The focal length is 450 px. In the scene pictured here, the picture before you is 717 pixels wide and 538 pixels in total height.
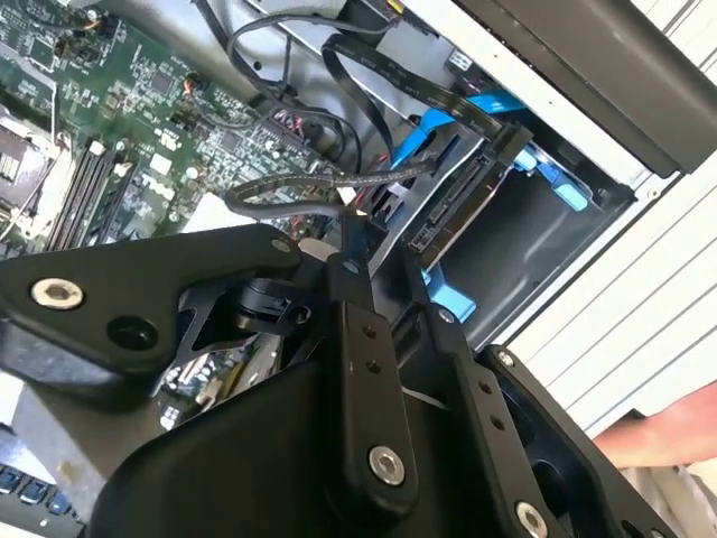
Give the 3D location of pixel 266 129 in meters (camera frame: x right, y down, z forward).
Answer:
(-0.066, -0.099, 0.319)

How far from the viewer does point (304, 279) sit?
0.115 m

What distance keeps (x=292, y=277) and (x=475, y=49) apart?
11.3 centimetres

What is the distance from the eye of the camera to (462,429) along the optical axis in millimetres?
87

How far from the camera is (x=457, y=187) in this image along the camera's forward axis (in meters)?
0.206

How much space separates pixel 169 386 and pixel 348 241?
359 millimetres

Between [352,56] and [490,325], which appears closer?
[352,56]

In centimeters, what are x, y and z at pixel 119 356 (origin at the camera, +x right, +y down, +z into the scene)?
(-3.5, 1.3, 6.4)

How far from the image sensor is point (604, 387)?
1.449ft

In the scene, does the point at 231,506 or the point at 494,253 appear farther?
the point at 494,253

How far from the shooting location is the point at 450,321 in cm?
12.2

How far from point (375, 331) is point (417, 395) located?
0.65 inches

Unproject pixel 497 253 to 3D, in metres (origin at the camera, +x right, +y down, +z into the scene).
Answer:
(0.085, -0.008, 0.269)

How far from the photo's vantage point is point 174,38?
1.004 ft

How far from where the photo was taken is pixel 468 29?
0.520 feet

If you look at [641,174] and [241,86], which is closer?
[641,174]

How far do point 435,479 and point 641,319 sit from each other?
0.410 metres

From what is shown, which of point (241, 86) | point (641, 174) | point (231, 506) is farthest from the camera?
point (241, 86)

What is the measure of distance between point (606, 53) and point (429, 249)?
4.16 inches

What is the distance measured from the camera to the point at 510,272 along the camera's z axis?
24.7cm

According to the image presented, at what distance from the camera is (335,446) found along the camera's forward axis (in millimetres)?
68

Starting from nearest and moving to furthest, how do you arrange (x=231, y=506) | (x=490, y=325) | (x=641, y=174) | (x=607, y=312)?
(x=231, y=506)
(x=641, y=174)
(x=490, y=325)
(x=607, y=312)

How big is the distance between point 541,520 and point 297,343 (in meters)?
0.066
